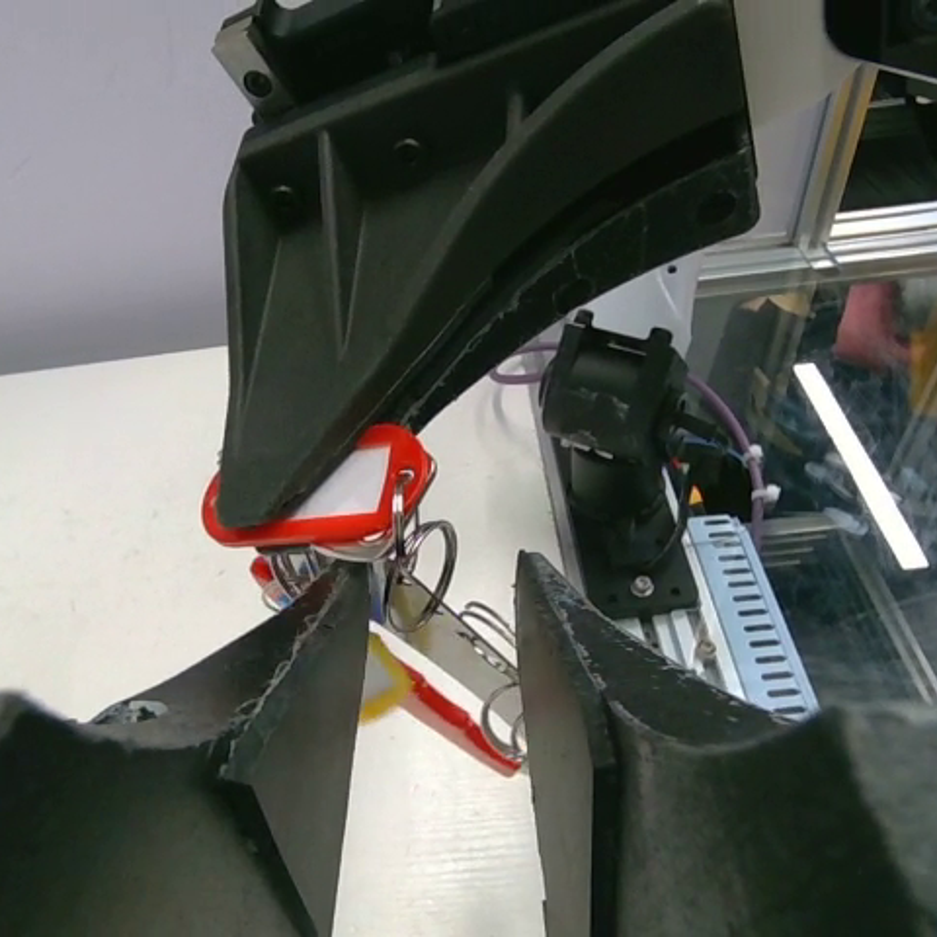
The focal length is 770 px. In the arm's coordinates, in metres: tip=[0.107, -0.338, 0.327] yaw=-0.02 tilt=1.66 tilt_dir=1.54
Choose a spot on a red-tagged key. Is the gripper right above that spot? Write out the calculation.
Red-tagged key: pixel (350, 508)
Going straight down, the gripper lands at: (444, 568)
Error right in the image ≈ -0.014 m
Error up in the image ≈ -0.002 m
Image right, in the arm's axes = (cos(yaw), sin(yaw)) = (cos(-0.02), sin(-0.02)) = (1.000, -0.020)
Image up, in the arm's axes = (-sin(yaw), cos(yaw)) = (0.020, 1.000)
Move = error right * image right + error up * image up = -0.014 * (1.000, -0.020) + (-0.002) * (0.020, 1.000) = (-0.014, -0.002) m
Target = tip + move = (0.107, -0.338) + (-0.014, -0.002) = (0.093, -0.340) m
Distance to move = sqrt((-0.014)^2 + (-0.002)^2) = 0.014 m
Lined up (within 0.02 m)? 0.014 < 0.02, so yes
